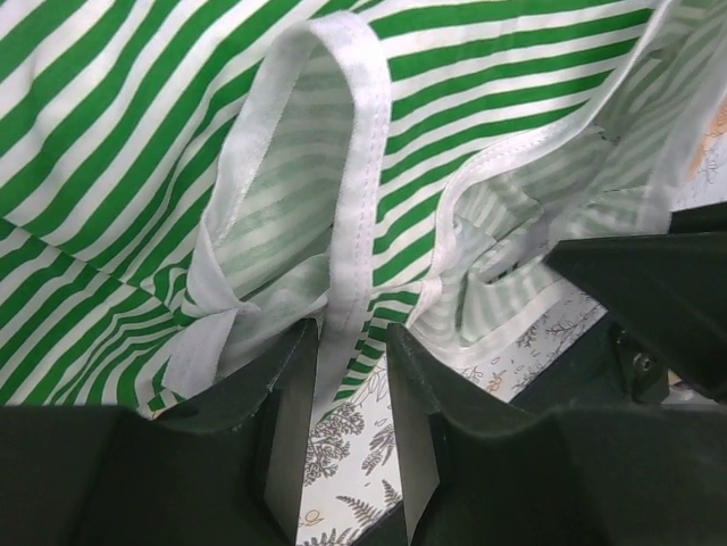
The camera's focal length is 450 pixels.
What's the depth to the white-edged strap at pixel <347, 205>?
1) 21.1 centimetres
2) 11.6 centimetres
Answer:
2
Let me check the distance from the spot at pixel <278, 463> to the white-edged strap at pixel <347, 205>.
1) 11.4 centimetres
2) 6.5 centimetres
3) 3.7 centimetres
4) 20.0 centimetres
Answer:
2
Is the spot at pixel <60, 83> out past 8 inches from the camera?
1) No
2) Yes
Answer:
1
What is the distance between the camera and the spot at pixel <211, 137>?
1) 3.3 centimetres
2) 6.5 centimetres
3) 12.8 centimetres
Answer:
3
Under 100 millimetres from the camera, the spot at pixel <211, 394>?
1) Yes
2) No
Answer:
1
